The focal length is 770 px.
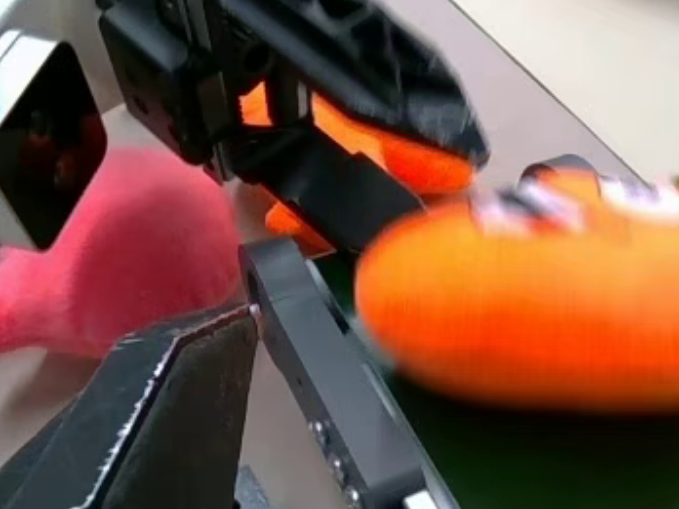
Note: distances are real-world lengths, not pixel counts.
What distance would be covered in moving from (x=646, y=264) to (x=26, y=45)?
15.0 centimetres

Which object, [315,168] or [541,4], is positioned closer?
[315,168]

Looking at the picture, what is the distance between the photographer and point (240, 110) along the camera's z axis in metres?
0.21

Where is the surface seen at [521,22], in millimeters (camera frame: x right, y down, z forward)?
(111, -141, 463)

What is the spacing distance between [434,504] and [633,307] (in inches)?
2.60

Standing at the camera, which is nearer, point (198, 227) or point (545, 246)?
point (545, 246)

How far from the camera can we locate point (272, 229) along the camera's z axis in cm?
30.0

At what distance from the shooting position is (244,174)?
0.23 meters

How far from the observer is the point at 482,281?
0.18 m

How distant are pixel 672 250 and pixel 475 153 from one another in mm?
62

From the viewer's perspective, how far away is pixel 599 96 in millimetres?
398

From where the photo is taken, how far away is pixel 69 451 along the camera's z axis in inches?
2.55

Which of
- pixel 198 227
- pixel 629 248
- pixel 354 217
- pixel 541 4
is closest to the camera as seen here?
pixel 629 248

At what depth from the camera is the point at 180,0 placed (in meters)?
0.18

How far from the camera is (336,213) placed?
0.23 metres

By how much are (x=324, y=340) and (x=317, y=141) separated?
6.7 cm

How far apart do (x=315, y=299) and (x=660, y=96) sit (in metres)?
0.27

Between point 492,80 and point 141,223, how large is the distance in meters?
0.23

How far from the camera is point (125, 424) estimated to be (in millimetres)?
67

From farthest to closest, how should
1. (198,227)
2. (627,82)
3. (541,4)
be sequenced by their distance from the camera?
1. (541,4)
2. (627,82)
3. (198,227)

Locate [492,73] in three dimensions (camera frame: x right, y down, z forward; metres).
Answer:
(0.084, -0.100, 0.419)

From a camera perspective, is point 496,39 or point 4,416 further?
point 496,39

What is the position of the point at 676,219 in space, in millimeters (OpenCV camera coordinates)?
(87, -9, 190)
